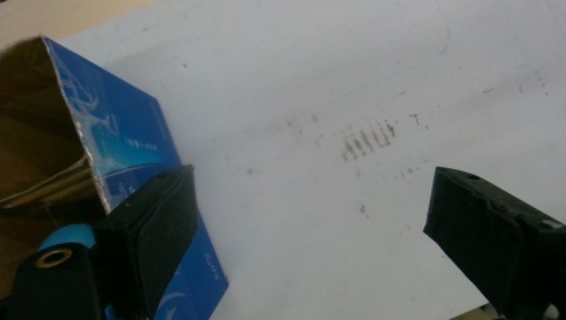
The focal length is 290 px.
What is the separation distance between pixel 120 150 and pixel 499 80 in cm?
42.6

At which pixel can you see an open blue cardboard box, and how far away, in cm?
(126,152), 23.3 cm

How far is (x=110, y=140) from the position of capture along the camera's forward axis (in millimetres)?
216

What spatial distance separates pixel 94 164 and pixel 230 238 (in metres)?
0.20

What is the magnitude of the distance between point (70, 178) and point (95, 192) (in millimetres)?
91

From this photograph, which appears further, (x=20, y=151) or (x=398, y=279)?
(x=398, y=279)

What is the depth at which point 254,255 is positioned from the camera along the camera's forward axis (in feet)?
1.15

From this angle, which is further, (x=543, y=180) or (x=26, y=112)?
(x=543, y=180)

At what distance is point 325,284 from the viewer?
0.35m

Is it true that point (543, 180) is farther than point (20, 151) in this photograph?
Yes

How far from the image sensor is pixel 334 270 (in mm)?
350

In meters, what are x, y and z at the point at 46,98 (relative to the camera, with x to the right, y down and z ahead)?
(-0.219, -0.058, 0.265)

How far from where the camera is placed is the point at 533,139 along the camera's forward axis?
353 millimetres

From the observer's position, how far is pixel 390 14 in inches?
14.17

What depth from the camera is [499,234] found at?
0.07 m

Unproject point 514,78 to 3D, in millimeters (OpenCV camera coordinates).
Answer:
(286, -102, 355)

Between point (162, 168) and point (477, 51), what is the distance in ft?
1.30

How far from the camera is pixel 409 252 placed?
35.0cm
